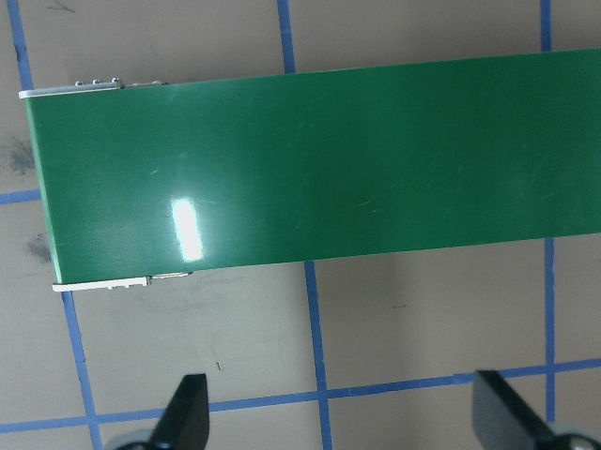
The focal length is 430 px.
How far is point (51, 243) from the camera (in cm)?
35.2
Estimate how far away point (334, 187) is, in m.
0.35
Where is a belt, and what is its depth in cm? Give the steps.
Location: (310, 168)
Edges: (309, 74), (331, 258)
Span in the image = √((331 - 309)² + (258 - 74)²) = 185 px
True span ≈ 14.9 cm
Depth = focal length · true span / span in the image = 430 · 14.9 / 185 = 34.6 cm
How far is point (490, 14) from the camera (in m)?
0.40
